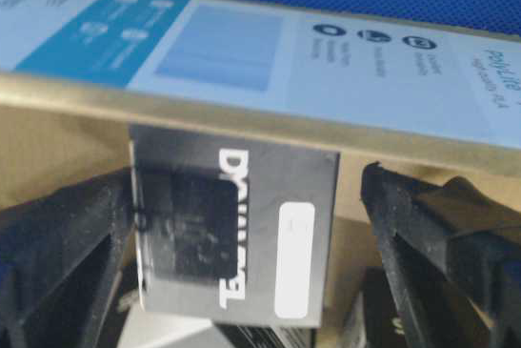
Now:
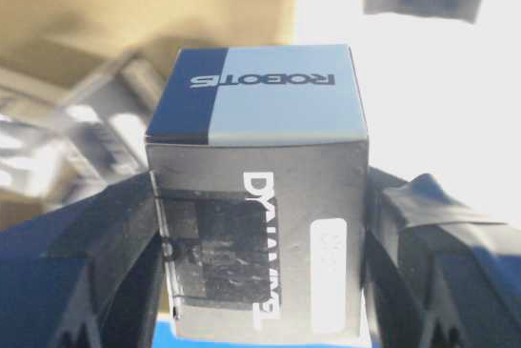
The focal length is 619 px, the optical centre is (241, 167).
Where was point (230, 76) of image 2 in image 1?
out of view
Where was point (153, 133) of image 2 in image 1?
moved
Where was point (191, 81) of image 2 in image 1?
out of view
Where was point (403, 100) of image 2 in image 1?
out of view
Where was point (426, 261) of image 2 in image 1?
on the gripper
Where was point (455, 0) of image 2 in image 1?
out of view
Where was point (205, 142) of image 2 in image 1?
moved
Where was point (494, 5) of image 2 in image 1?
out of view
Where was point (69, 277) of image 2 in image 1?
on the gripper
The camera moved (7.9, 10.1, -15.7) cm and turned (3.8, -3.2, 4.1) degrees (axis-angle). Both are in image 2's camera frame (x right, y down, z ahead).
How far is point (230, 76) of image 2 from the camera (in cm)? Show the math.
Match in image 1: out of view, so can't triangulate
Estimated depth ≈ 13.6 cm
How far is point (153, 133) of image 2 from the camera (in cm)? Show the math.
Match in image 1: it moved, so can't triangulate
Estimated depth ≈ 11.9 cm
